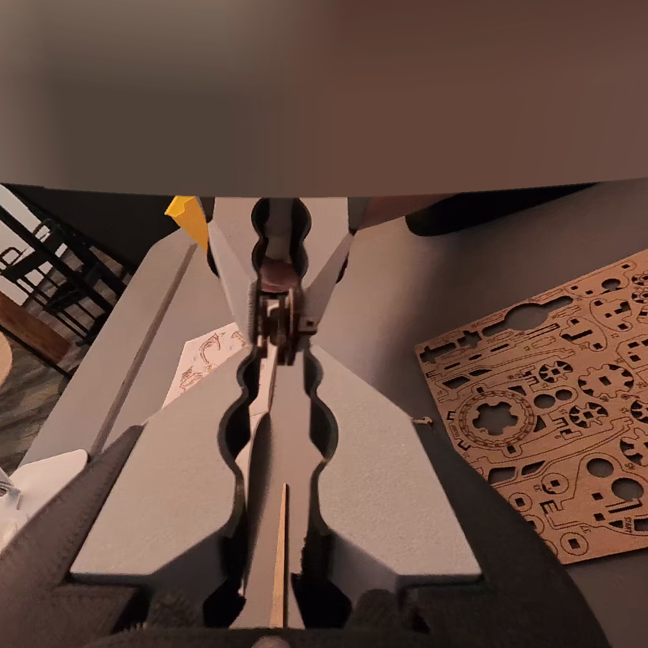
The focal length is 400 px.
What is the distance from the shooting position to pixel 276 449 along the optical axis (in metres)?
0.300

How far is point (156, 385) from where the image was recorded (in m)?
0.454

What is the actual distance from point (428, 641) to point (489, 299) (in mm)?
294

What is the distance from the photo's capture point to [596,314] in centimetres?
26.6

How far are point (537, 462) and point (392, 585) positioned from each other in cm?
18.7

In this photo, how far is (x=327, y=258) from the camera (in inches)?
7.37

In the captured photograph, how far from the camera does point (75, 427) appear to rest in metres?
0.476

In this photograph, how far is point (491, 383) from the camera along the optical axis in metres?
0.261

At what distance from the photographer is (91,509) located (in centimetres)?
6.6

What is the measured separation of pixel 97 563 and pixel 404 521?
53 mm

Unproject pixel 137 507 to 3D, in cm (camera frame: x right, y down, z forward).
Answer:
(-3.5, 3.4, 6.7)

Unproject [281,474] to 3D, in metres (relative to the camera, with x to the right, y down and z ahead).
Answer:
(-0.032, 0.113, 0.281)

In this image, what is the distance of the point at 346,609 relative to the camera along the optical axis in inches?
7.75

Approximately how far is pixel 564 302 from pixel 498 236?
3.85 inches

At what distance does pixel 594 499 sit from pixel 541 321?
124 mm

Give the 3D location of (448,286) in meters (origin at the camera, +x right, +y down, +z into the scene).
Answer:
(0.099, -0.026, 0.347)

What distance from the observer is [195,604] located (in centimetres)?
6.4
